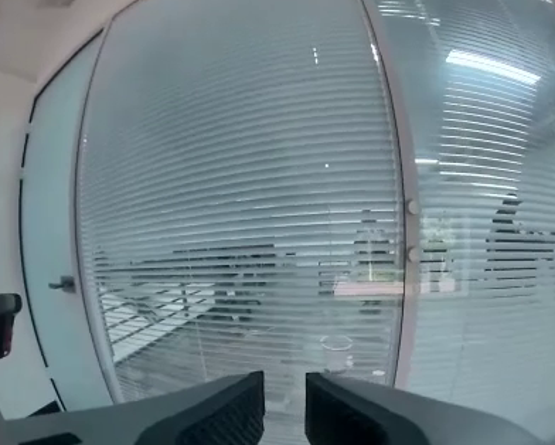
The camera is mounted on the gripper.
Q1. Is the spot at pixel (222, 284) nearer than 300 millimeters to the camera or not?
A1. No

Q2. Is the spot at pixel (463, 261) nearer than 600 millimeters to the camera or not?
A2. Yes

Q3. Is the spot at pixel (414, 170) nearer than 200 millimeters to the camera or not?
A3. No

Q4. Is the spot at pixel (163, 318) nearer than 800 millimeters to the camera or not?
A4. Yes

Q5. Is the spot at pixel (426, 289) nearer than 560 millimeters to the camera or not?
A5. Yes

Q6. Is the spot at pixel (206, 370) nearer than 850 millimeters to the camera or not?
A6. Yes

